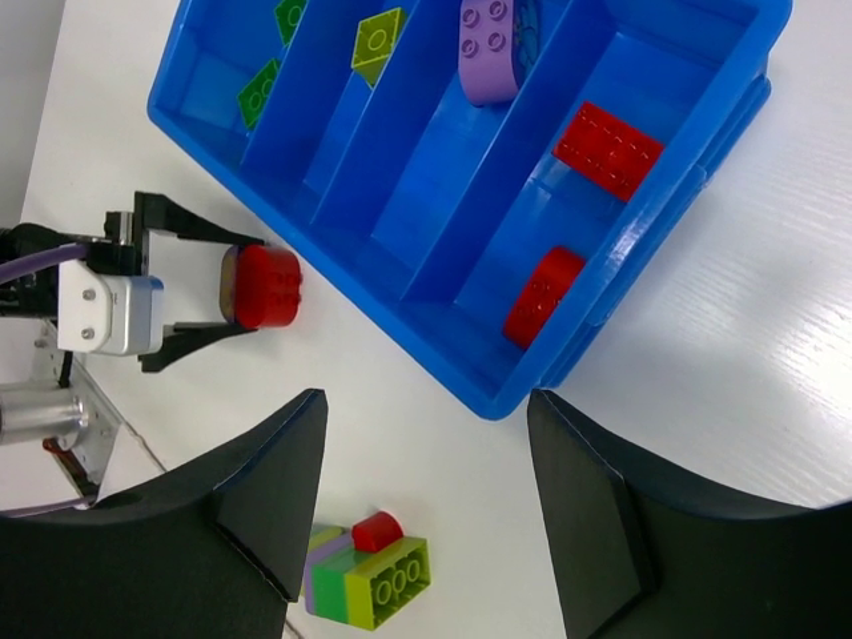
Prompt: Left or right: where is the green brick @ column 392, row 575 relative to the jaws?
Response: left

Prompt: how much to nudge the hand left or right for the purple brick @ column 341, row 542
[mm]
Response: 63 millimeters left

Prompt: How far must I push the gripper forward so the fingertips line up with the purple brick @ column 341, row 542 (mm)?
Response: 44 millimeters

Prompt: How far forward is the green brick @ column 392, row 575, measured from the fingertips along where the gripper points (mm)?
Response: 15 millimeters

